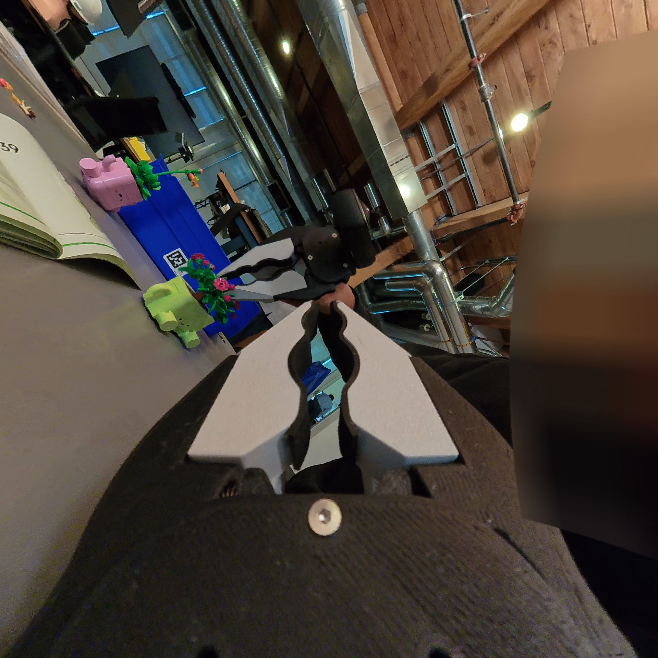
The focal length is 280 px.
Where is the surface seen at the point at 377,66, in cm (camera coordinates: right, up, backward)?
(51.4, 278.2, -292.4)

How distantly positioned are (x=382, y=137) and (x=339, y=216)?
2.88m

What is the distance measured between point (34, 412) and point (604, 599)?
13.12 inches

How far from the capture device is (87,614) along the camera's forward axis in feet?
0.13

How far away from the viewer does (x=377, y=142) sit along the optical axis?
2.56 meters

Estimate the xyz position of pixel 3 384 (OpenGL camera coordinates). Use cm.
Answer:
(-10.9, -1.8, -9.3)

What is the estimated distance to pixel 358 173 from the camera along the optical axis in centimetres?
396.0

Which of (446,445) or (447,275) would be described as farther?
(447,275)

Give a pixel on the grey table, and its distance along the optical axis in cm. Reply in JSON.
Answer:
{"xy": [71, 392], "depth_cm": 11.8}

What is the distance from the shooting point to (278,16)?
372.9 cm

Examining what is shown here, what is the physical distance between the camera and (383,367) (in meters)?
0.09

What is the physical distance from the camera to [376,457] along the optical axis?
0.07m

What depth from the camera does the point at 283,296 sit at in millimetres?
314

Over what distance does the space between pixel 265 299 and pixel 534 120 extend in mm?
3015

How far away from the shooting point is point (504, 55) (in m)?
2.14

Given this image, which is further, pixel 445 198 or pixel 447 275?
pixel 445 198

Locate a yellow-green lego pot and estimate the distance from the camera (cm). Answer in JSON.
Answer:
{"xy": [178, 306], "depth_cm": 27.3}

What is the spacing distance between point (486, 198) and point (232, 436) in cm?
354.3

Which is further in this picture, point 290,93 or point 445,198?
point 290,93
